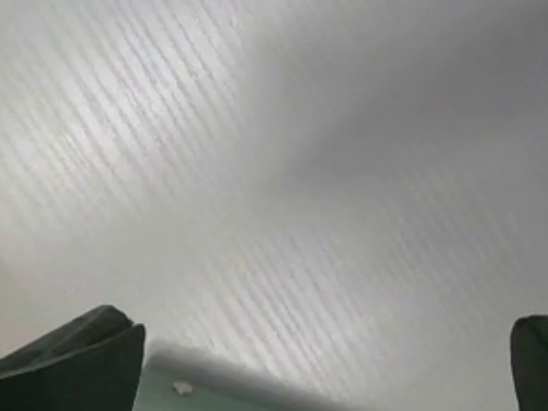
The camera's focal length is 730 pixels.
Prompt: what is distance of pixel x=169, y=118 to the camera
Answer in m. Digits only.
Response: 0.208

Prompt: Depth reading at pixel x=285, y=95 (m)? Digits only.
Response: 0.202

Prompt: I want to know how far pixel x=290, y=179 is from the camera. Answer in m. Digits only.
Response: 0.209

